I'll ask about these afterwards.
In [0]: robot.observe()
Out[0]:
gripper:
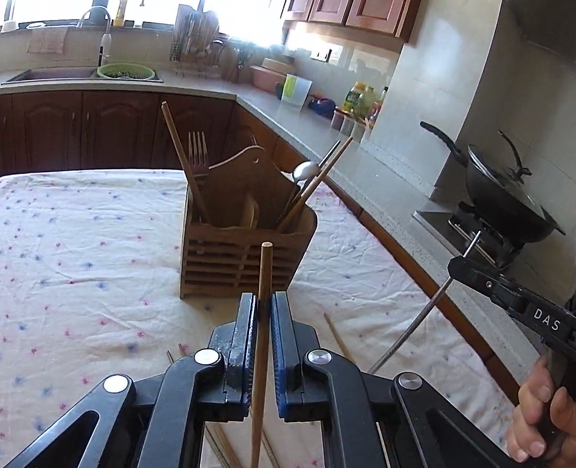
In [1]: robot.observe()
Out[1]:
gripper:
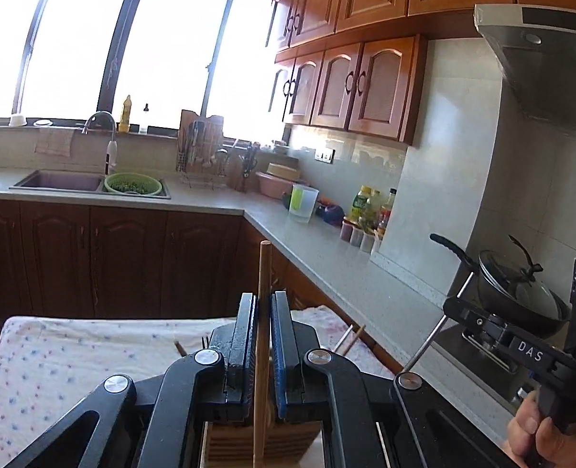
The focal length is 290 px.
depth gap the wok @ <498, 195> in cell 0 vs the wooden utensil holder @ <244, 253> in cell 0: 21 cm.
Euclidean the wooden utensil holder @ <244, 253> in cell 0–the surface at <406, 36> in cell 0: 99 cm.
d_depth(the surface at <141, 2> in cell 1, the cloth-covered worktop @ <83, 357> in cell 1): 91 cm.
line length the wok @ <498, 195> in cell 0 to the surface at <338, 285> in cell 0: 44 cm.
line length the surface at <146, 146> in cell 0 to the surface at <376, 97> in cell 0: 110 cm.
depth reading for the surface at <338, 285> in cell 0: 47 cm.
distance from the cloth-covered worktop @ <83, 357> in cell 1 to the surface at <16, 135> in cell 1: 164 cm.
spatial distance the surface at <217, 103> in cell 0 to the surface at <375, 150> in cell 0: 75 cm.
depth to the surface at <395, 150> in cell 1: 131 cm.
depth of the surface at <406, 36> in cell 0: 82 cm.
